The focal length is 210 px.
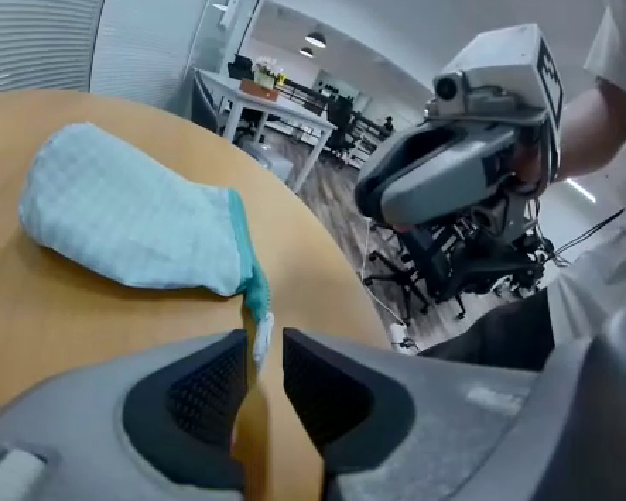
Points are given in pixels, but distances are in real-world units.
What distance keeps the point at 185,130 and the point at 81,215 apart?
0.334 metres

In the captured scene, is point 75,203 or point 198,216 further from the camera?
point 198,216

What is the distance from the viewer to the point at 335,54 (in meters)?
3.512

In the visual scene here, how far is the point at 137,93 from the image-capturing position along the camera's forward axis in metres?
0.804

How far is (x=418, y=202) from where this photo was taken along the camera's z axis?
0.110 metres

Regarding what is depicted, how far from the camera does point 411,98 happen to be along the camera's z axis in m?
3.699

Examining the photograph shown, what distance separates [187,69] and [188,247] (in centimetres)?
210.8

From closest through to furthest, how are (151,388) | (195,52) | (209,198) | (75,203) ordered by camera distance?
(151,388)
(75,203)
(209,198)
(195,52)

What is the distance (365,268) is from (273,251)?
1.649m

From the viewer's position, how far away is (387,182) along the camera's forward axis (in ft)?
0.375

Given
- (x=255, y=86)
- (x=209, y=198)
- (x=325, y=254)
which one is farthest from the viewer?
(x=255, y=86)

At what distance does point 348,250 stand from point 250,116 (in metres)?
2.137

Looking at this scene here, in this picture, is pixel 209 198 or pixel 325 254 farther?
pixel 325 254

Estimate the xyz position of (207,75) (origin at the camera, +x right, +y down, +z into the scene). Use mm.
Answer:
(-723, -1281, 1118)

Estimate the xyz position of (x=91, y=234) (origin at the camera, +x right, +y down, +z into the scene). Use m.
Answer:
(-0.130, -0.006, 0.085)

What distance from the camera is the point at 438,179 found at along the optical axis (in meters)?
0.103

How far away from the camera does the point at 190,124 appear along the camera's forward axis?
35.0 centimetres

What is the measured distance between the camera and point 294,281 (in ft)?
0.654

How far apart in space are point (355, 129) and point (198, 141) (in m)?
4.071

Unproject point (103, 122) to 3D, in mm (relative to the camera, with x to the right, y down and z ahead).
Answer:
(-337, -210, 207)

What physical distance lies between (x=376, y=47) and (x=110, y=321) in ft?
15.317

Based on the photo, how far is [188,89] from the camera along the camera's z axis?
4.747ft

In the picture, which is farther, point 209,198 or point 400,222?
point 209,198
